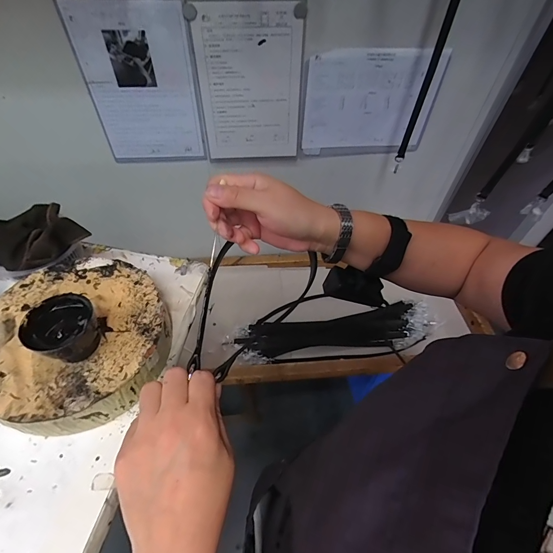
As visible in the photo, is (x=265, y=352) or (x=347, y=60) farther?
(x=265, y=352)

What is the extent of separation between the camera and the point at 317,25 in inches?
30.74

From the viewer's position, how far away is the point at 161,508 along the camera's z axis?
20.0 cm

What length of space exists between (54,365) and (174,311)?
0.481 feet

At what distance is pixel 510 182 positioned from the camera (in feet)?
3.28

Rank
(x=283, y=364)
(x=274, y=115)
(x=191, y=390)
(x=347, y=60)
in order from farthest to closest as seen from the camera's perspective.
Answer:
1. (x=283, y=364)
2. (x=274, y=115)
3. (x=347, y=60)
4. (x=191, y=390)

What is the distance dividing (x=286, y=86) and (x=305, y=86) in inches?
1.64

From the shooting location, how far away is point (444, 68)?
0.72m

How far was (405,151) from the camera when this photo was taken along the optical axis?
33.04 inches

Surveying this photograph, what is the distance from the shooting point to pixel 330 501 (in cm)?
20.2

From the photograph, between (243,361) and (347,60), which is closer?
(347,60)

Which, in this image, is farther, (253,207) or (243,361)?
(243,361)

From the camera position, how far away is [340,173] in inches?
34.97

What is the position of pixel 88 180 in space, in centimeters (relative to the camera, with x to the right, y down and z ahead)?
(-45.5, -23.2, 79.0)

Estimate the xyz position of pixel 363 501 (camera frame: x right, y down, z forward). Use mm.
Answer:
(49, 125, 182)

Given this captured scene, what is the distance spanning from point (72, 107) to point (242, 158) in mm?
367

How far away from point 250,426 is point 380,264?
3.538 ft

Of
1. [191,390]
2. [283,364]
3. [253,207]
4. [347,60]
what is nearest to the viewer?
[191,390]

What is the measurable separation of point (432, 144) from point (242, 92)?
1.600 feet

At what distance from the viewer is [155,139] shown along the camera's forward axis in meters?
0.75

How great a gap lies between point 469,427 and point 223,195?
0.24 metres

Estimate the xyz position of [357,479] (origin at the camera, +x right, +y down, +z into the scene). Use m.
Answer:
(0.049, 0.122, 0.197)

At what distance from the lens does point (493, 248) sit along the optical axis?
0.35 meters
